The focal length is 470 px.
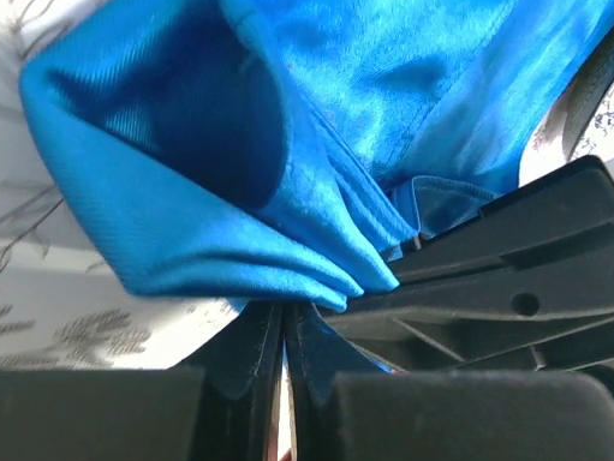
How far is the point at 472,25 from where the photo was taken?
152 mm

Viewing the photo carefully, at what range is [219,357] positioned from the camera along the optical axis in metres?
0.083

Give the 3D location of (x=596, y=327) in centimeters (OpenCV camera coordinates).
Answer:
(10.9, 3.6, 18.0)

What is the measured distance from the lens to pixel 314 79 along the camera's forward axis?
0.113 m

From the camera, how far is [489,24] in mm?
160

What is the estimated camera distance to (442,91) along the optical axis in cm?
16.4

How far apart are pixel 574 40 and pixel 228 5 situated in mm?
226

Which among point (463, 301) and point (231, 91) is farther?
point (463, 301)

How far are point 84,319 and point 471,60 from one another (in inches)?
5.91

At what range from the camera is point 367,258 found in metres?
0.145

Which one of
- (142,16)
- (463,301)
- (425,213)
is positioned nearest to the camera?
(142,16)

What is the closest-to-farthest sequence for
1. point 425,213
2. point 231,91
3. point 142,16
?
point 142,16, point 231,91, point 425,213

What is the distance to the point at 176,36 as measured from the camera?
0.256 ft

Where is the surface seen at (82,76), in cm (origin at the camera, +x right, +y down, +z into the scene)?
(-3.4, -2.3, 6.9)

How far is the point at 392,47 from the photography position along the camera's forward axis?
5.02 inches

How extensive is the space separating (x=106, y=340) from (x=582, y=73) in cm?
32.3

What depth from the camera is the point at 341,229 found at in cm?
12.9

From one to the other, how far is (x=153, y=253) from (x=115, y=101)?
1.09 inches

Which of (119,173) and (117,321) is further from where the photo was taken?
(117,321)

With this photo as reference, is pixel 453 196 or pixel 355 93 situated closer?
pixel 355 93

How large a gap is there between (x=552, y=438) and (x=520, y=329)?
161 millimetres

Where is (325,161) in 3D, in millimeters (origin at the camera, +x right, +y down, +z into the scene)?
(4, -17, 119)
